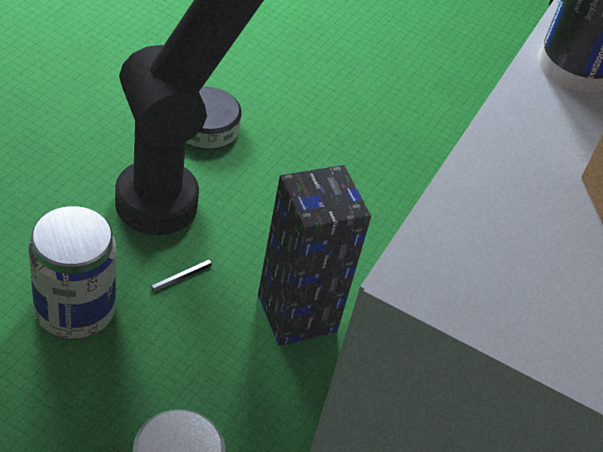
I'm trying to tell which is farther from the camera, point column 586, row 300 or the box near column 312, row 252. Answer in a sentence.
The box near column 312, row 252 is further.
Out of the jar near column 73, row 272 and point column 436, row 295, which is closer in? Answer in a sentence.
The closer one is point column 436, row 295.
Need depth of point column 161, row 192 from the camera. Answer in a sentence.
It's about 110.8 cm away.
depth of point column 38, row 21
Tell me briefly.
About 135.3 cm from the camera.
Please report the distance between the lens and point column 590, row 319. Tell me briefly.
Roughly 66.5 cm.
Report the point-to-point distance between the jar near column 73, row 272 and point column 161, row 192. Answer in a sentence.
I'd say 18.9 cm.
